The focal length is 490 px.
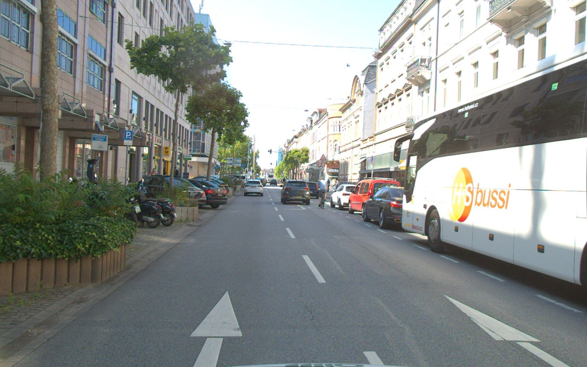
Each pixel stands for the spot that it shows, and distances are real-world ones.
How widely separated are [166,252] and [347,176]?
198 feet

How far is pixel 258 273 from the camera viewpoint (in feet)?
27.4

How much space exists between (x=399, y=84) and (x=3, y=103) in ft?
110

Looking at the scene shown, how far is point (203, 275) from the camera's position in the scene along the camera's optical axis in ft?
26.6

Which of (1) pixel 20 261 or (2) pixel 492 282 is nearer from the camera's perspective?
(1) pixel 20 261

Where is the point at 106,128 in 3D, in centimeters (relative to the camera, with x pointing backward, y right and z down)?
(-2896, -1125, -290)

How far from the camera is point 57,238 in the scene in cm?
664

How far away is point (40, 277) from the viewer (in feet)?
21.5

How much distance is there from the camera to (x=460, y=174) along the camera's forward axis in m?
10.7

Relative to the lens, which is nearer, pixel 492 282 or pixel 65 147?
pixel 492 282

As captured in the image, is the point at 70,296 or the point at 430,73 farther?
the point at 430,73

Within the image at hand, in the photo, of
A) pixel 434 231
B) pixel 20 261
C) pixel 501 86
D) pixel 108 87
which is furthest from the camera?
pixel 108 87

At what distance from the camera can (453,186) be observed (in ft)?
36.0

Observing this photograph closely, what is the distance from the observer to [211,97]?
3007 cm

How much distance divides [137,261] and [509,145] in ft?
23.5

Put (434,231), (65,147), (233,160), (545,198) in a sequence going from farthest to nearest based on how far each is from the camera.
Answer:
(233,160) > (65,147) > (434,231) > (545,198)

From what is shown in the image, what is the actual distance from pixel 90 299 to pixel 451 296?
193 inches

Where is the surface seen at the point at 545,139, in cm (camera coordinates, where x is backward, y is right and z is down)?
(-755, 377, -61)

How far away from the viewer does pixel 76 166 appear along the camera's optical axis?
3038 centimetres

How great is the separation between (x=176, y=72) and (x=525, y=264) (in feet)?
45.4

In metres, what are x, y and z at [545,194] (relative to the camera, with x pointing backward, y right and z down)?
(-7.48, 3.75, 0.20)

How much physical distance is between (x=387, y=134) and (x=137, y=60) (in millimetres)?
34221

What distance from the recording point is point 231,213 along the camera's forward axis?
2288 centimetres
